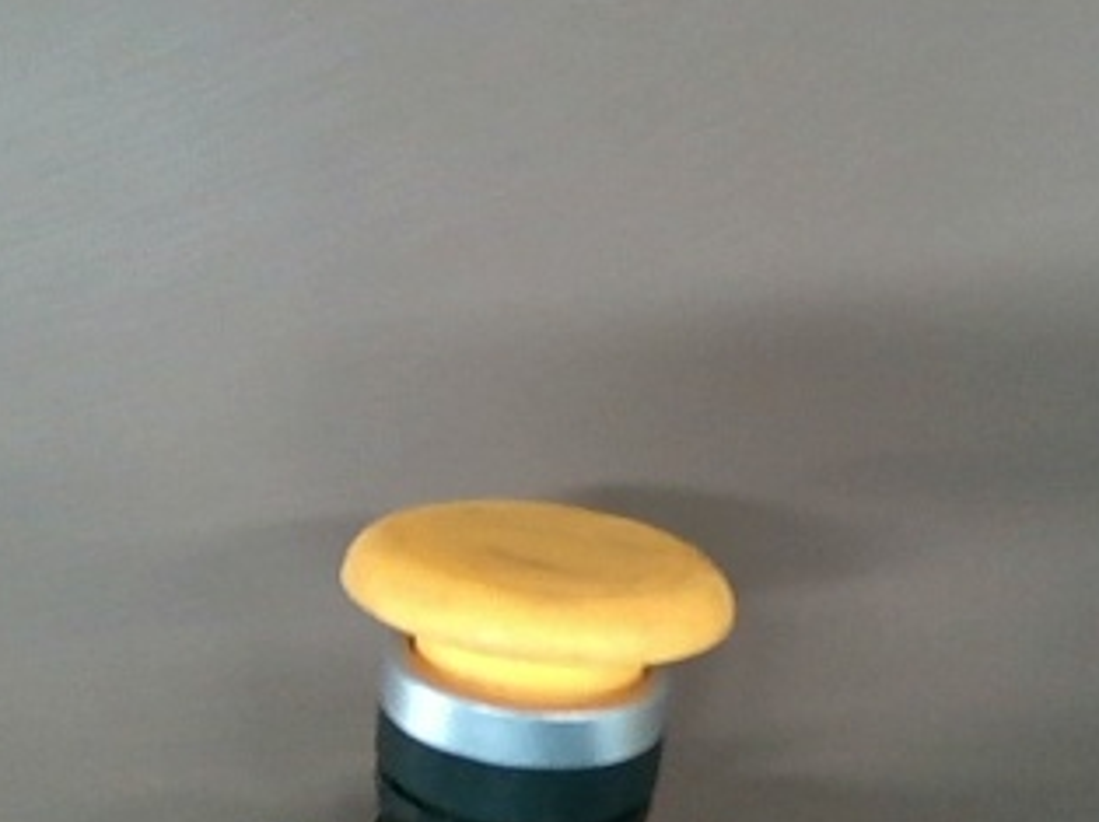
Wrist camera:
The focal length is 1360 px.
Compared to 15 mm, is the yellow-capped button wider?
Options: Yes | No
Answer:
Yes
